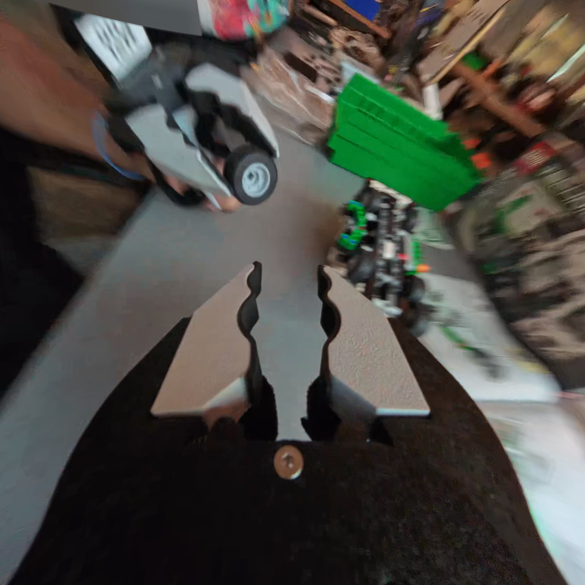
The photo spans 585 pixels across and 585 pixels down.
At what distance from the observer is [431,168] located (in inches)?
18.13

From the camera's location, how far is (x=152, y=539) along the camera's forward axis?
0.040m

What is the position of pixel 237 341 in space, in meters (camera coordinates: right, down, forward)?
(-0.019, 0.017, 0.083)

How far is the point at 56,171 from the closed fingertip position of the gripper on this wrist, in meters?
0.334

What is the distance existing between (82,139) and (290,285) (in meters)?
0.272

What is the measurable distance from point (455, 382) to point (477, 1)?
151.4 cm

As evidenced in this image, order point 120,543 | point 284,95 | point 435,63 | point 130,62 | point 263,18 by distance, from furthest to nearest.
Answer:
point 435,63 → point 263,18 → point 284,95 → point 130,62 → point 120,543

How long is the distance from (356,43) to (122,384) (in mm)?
1658

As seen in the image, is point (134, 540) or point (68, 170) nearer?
point (134, 540)

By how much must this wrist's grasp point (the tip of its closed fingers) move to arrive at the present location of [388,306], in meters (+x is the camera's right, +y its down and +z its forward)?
(0.081, 0.027, 0.052)

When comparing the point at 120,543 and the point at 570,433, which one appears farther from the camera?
the point at 570,433

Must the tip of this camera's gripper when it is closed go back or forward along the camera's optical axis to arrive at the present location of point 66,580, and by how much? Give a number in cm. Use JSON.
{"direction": "back", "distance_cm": 11.6}

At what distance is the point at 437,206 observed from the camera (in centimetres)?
52.7

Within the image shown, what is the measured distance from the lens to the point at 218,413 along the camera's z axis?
0.065 m

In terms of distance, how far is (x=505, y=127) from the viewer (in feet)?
10.353

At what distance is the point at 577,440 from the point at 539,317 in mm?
150

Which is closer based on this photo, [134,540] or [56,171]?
[134,540]

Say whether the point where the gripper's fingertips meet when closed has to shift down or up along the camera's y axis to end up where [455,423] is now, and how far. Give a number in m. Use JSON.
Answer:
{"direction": "down", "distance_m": 0.047}

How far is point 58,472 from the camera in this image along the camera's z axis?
0.149 metres

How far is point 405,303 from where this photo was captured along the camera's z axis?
21.3 centimetres

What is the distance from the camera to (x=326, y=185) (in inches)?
17.11

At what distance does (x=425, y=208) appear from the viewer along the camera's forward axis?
53.6cm

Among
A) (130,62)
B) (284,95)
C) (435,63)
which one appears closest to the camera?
(130,62)

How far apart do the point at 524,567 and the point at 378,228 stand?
25.2 centimetres

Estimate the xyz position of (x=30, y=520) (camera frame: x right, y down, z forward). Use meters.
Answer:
(-0.145, 0.127, 0.136)

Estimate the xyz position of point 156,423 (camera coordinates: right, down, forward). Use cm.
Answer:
(-3.3, 3.2, 6.0)

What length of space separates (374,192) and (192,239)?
0.690 feet
